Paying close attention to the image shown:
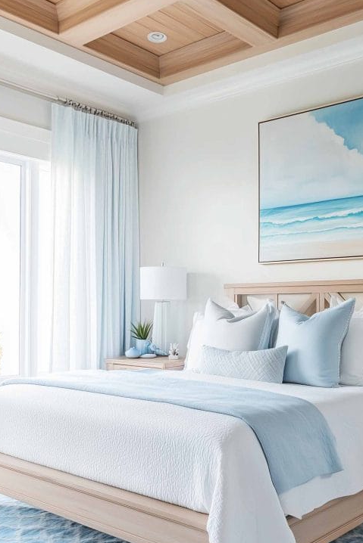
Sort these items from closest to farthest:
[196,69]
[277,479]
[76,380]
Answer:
[277,479] < [76,380] < [196,69]

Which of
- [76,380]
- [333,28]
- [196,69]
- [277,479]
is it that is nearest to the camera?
[277,479]

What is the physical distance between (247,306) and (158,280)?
737 millimetres

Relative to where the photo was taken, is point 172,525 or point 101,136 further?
point 101,136

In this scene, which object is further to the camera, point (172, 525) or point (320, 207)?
point (320, 207)

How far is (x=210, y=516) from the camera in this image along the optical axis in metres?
2.04

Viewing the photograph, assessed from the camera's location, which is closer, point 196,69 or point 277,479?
point 277,479

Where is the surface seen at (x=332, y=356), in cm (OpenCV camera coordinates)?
(79, 45, 320)

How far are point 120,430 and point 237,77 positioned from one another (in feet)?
10.1

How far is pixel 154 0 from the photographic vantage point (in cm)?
362

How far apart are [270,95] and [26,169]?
1923 millimetres

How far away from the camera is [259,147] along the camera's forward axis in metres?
4.56

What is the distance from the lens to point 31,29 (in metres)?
4.04

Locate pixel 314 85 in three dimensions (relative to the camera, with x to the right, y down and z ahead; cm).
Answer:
(92, -130, 431)

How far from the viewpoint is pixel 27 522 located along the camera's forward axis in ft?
9.77

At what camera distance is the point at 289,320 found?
3.52 meters

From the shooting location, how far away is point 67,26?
158 inches

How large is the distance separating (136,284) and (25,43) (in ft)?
6.92

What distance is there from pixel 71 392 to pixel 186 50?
9.35ft

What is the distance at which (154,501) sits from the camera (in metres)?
2.31

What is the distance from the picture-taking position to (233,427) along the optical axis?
2184mm

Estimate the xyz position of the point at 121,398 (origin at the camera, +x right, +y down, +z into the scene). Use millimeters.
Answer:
(-265, 562, 2711)

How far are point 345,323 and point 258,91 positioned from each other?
2132 mm
